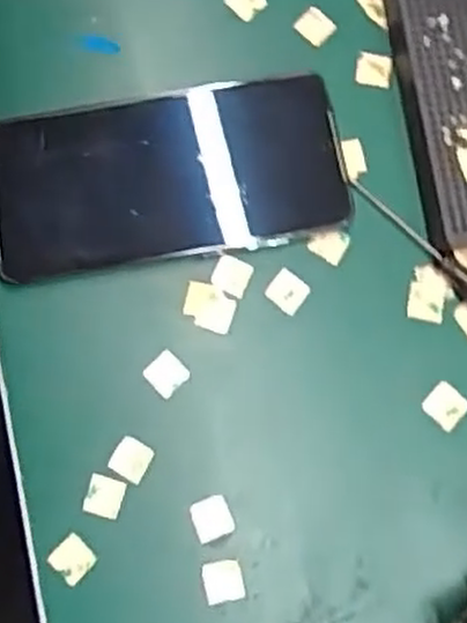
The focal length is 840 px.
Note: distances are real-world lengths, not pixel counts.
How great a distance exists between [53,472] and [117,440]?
0.100 ft

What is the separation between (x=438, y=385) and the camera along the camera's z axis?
394mm

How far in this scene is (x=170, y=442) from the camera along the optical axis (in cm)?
38.4

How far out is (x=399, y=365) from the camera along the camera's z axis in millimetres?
394

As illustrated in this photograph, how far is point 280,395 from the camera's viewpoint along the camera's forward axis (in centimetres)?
38.9

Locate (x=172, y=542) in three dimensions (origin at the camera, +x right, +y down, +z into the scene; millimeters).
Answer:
(-27, 97, 381)

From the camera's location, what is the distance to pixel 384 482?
1.271 ft

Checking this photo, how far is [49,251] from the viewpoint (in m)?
0.375

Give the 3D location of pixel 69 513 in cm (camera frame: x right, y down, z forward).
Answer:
(-7.2, 8.6, 37.7)

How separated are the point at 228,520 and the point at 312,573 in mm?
41

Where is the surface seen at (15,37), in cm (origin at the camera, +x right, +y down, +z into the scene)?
(-10.7, -13.4, 39.2)

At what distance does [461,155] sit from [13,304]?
0.217 metres

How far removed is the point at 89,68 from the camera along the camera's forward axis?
0.394m

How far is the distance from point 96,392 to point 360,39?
21.2 cm

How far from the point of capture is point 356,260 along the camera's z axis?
39.7 cm

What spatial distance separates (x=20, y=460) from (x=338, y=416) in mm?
141

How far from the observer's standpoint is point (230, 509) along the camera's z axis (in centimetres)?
38.3

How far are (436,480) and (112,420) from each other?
0.143 metres
